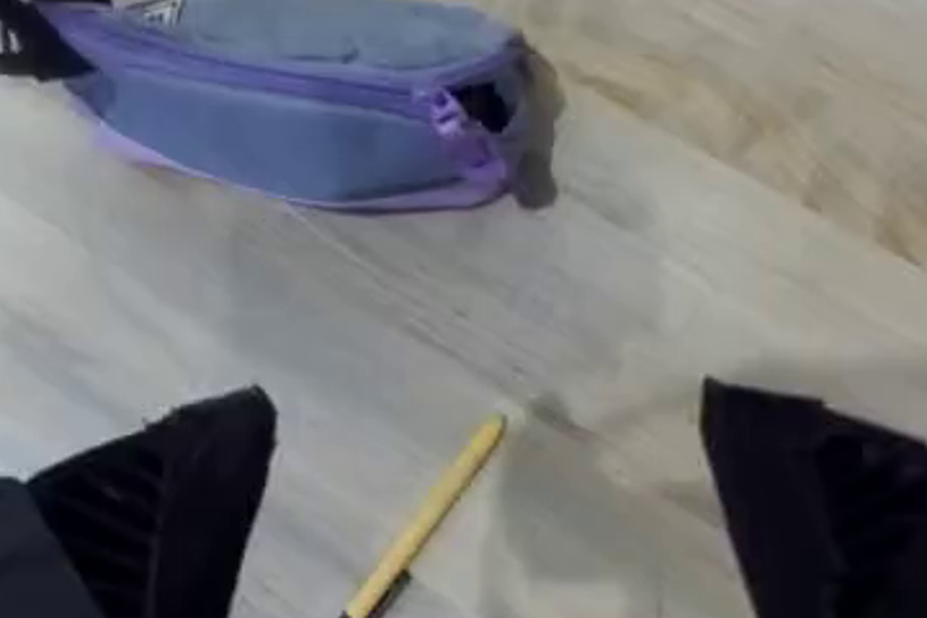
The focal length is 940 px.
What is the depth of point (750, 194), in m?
0.41
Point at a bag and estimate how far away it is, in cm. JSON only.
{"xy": [330, 99], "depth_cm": 34.7}
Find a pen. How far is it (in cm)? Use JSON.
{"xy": [387, 575], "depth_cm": 42.5}
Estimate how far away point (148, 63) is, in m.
0.36
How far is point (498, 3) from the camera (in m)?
0.43
